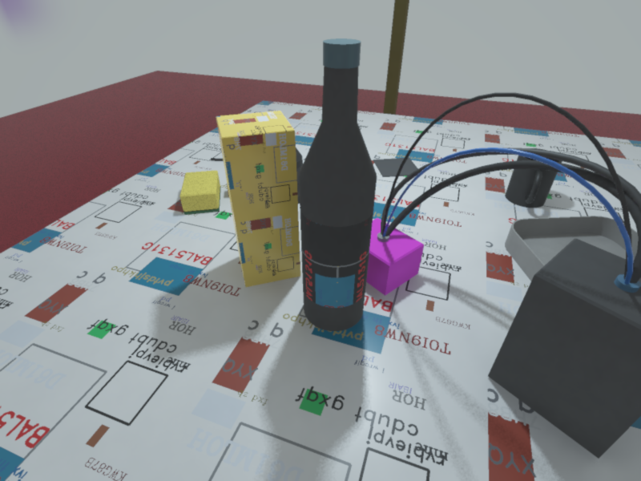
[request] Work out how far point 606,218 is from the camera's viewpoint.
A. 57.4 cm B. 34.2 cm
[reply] A.
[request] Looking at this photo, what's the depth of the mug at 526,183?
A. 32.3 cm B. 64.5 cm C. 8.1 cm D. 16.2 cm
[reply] B.
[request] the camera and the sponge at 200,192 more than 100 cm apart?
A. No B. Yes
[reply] A.
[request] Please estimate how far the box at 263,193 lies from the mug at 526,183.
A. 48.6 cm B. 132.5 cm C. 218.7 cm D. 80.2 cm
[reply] A.
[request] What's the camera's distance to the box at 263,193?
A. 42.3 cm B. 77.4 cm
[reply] A.
